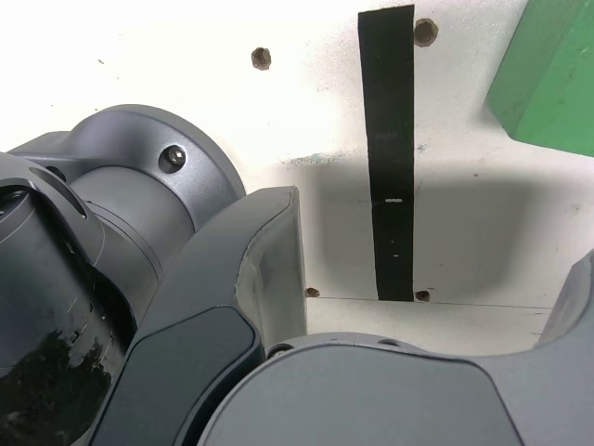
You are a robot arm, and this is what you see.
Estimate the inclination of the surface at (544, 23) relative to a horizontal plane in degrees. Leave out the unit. 89
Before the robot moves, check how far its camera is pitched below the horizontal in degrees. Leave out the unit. 53
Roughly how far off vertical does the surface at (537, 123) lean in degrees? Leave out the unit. 86
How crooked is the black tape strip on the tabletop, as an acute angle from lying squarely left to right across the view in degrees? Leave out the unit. 80
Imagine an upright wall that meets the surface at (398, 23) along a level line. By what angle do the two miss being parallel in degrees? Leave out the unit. 90
